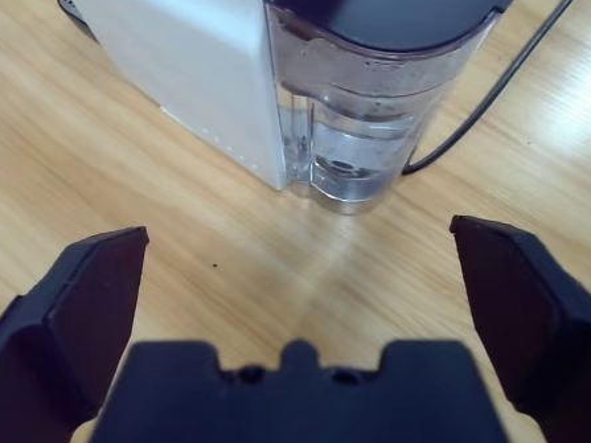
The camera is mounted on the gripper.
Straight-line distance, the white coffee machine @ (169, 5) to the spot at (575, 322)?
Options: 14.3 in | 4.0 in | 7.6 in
7.6 in
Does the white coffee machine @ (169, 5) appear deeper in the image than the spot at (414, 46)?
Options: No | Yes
Yes
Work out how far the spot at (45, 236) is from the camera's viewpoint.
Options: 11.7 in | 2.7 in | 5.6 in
11.7 in
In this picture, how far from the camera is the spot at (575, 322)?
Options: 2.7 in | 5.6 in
2.7 in
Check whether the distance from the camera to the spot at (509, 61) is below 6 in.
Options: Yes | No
No
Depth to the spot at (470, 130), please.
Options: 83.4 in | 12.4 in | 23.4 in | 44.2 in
12.4 in
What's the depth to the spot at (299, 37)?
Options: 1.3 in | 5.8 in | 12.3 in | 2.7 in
5.8 in
